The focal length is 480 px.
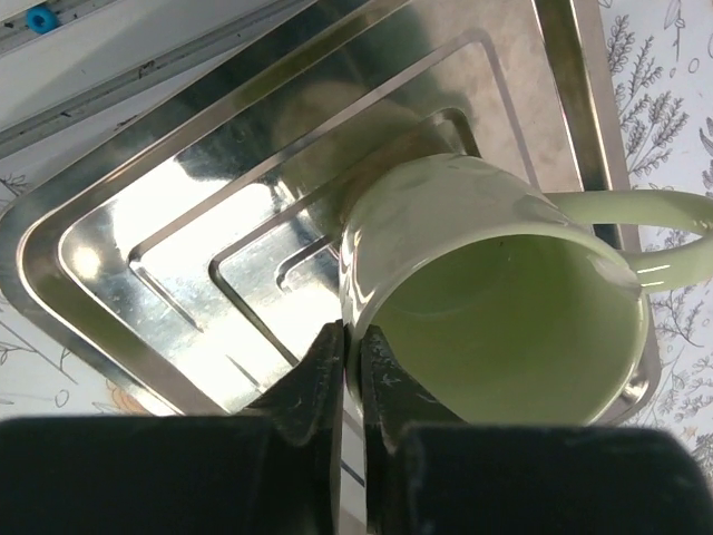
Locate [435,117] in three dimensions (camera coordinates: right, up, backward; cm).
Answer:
(3.4, 6.4, -20.5)

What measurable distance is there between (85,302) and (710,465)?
22.12 inches

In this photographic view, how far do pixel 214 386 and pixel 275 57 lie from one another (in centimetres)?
16.0

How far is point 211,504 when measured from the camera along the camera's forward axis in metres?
0.031

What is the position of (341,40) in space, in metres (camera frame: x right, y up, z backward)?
(-0.006, 0.085, -0.180)

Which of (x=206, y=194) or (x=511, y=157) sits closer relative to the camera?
(x=206, y=194)

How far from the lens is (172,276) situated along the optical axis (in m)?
0.209

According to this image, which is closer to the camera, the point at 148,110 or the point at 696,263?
the point at 696,263

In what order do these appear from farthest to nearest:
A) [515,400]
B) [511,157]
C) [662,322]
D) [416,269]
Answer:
[662,322] → [511,157] → [515,400] → [416,269]

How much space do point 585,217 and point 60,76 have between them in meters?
0.199

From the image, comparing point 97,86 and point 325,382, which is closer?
point 325,382

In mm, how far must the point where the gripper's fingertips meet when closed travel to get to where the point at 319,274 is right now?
84

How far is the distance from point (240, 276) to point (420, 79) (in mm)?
115

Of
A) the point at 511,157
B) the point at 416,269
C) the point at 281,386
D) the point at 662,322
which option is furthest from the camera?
the point at 662,322

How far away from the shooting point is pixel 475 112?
0.684 feet

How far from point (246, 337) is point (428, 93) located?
0.140 metres

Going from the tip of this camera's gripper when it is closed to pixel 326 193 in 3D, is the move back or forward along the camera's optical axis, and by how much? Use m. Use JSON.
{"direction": "forward", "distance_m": 0.060}

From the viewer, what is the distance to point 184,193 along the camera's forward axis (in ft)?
0.633

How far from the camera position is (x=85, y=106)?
180 mm

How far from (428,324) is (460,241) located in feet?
0.304

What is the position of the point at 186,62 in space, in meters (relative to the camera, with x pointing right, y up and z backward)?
(-0.064, 0.077, -0.181)

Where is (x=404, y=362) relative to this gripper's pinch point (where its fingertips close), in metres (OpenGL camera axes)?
(0.020, -0.017, -0.038)

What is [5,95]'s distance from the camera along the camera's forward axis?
17.2cm

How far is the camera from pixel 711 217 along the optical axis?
0.148 meters

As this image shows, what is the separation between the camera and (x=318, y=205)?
0.211 metres

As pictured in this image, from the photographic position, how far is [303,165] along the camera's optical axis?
0.201 m

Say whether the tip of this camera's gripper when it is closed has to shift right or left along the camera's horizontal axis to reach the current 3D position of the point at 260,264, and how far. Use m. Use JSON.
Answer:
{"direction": "left", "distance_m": 0.043}
